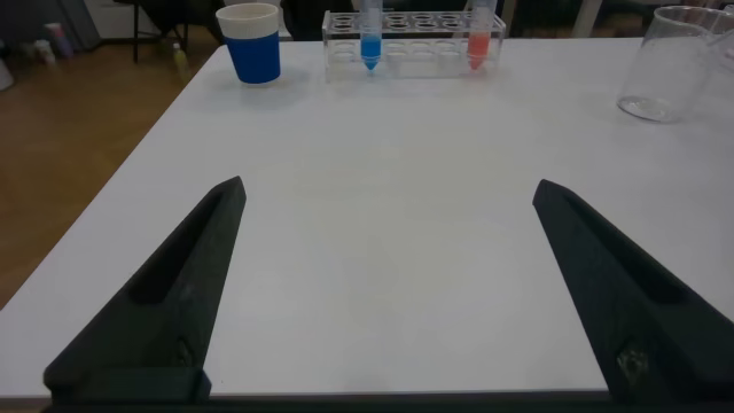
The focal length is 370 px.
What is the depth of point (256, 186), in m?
0.349
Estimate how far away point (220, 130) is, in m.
0.424
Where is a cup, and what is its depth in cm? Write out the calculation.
Location: (248, 21)
Edge pixels: (226, 44), (278, 42)
Span in pixels = √((278 − 226)² + (44 − 42)²) = 52 px
True span ≈ 6.4 cm
Distance = focal length × true span / span in pixels = 370 × 6.4 / 52 = 45.5 cm
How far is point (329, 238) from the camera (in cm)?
30.0
